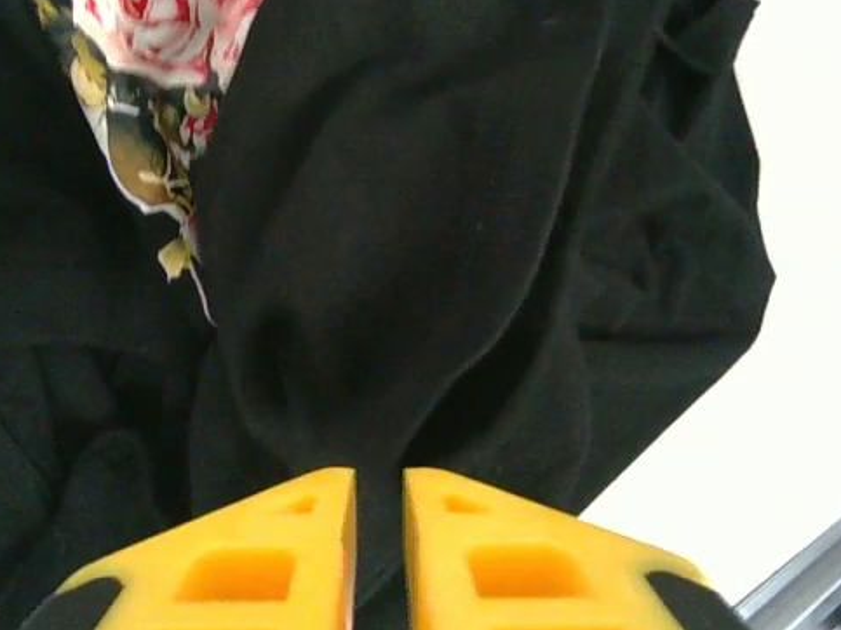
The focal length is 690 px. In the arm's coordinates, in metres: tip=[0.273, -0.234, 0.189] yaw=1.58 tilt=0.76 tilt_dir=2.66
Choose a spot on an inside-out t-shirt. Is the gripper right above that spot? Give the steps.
Inside-out t-shirt: at (420, 140)
Going straight down, the gripper lands at: (199, 438)
Offset right in the image ~ 0.032 m
Offset up in the image ~ 0.072 m
Image right, in the arm's axes = (cos(yaw), sin(yaw)) = (cos(1.58), sin(1.58)) = (-0.009, 1.000)
Image up, in the arm's axes = (-sin(yaw), cos(yaw)) = (-1.000, -0.009)
Move = offset right * image right + offset up * image up = 0.032 * (-0.009, 1.000) + 0.072 * (-1.000, -0.009) = (-0.072, 0.031) m
New position = tip + move = (0.273, -0.234) + (-0.072, 0.031) = (0.201, -0.203) m
Distance to move = sqrt((-0.072)**2 + 0.031**2) = 0.078 m
Lined up (within 0.02 m)? 0.078 >= 0.02, so no
